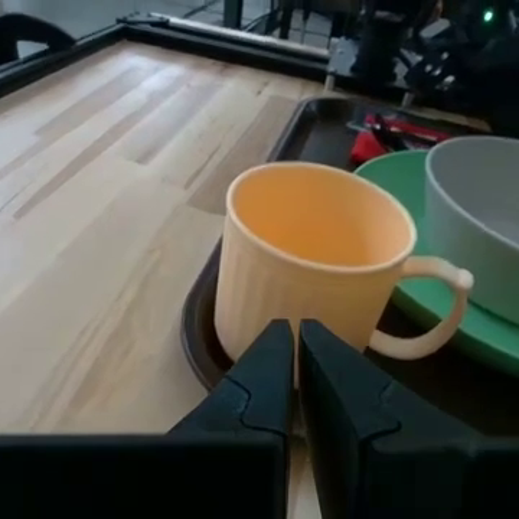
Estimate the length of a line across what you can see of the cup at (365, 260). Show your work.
Actual size ~ 10.3 cm
Edge pixels: (221, 260), (443, 260)
Size in pixels = 443 - 221 = 222 px
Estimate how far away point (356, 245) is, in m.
0.247
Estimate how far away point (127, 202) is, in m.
0.361
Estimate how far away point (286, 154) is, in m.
0.450
